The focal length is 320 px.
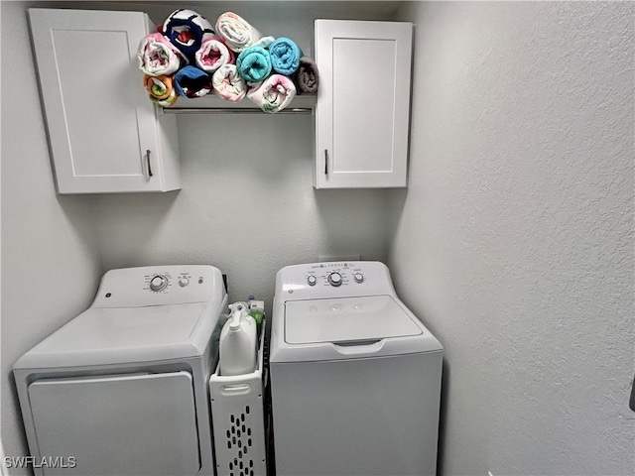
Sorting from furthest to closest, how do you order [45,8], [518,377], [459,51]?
[45,8] > [459,51] > [518,377]

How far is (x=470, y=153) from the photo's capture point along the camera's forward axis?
3.65 feet

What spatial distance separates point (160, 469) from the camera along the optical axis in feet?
4.10

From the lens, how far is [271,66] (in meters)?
1.42

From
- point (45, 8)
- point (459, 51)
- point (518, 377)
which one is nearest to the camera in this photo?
point (518, 377)

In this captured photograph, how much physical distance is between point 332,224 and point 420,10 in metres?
1.15

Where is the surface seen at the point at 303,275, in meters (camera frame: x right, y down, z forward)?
(-0.08, 0.20, 1.76)

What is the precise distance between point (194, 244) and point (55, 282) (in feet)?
2.21

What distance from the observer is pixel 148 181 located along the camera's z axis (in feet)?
4.96

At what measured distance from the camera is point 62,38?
133 cm

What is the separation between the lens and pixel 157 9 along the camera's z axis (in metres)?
1.64

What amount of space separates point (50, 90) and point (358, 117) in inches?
53.0

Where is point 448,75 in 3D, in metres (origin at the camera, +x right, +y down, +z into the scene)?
(0.50, -0.62, 1.23)

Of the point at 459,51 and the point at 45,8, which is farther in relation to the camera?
the point at 45,8

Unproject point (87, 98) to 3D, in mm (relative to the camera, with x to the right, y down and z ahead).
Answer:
(-1001, -607, 1401)

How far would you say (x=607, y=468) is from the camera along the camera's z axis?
0.69 meters

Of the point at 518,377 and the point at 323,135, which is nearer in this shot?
the point at 518,377

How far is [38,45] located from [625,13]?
1.92m

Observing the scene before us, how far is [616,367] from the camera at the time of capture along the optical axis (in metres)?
0.66

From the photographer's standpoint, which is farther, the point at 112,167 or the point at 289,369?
the point at 112,167

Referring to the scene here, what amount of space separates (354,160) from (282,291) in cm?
78

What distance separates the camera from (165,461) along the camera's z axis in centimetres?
125

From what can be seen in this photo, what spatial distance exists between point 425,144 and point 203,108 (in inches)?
44.4
